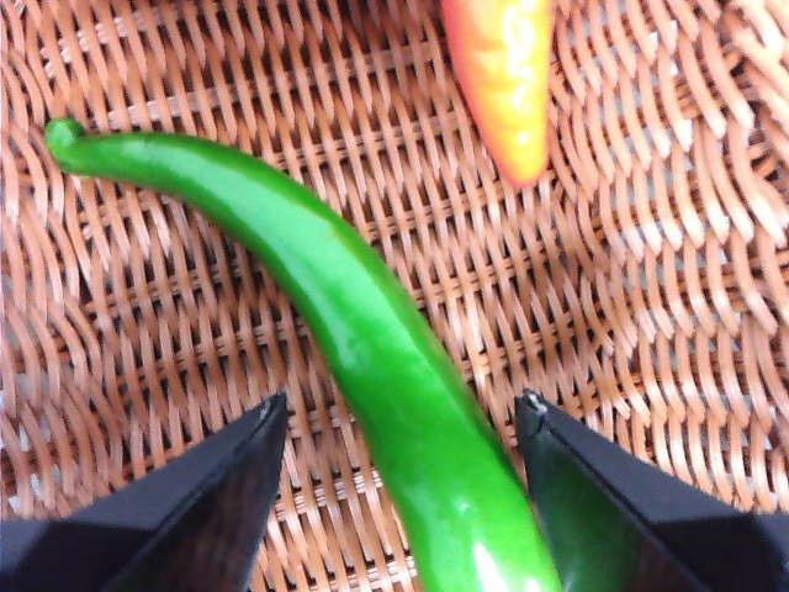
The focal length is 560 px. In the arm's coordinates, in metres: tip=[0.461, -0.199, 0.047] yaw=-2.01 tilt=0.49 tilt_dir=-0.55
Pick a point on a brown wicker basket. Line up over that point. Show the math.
Brown wicker basket: at (618, 289)
Going straight down, the gripper lands at: (403, 410)
Gap right in the picture ≈ 0.057 m
Gap up in the picture ≈ 0.030 m
Picture right, in the arm's axes = (cos(yaw), sin(yaw)) = (cos(-2.01), sin(-2.01)) = (-0.425, -0.905)
Picture up, in the arm's axes = (-sin(yaw), cos(yaw)) = (0.905, -0.425)
Move = gap right * picture right + gap up * picture up = 0.057 * (-0.425, -0.905) + 0.030 * (0.905, -0.425) = (0.003, -0.064) m
Target = tip + move = (0.461, -0.199) + (0.003, -0.064) = (0.464, -0.263) m
Distance to move = sqrt(0.003^2 + (-0.064)^2) = 0.064 m
Lined up before moving (within 0.02 m)? 0.064 >= 0.02, so no
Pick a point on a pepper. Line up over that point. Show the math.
Pepper: at (475, 537)
Going straight down, the gripper lands at: (403, 410)
Gap right in the picture ≈ 0.013 m
Gap up in the picture ≈ -0.024 m
Picture right, in the arm's axes = (cos(yaw), sin(yaw)) = (cos(-2.01), sin(-2.01)) = (-0.425, -0.905)
Picture up, in the arm's axes = (-sin(yaw), cos(yaw)) = (0.905, -0.425)
Move = gap right * picture right + gap up * picture up = 0.013 * (-0.425, -0.905) + (-0.024) * (0.905, -0.425) = (-0.027, -0.002) m
Target = tip + move = (0.461, -0.199) + (-0.027, -0.002) = (0.434, -0.201) m
Distance to move = sqrt((-0.027)^2 + (-0.002)^2) = 0.027 m
Lined up before moving (within 0.02 m)? 0.027 >= 0.02, so no
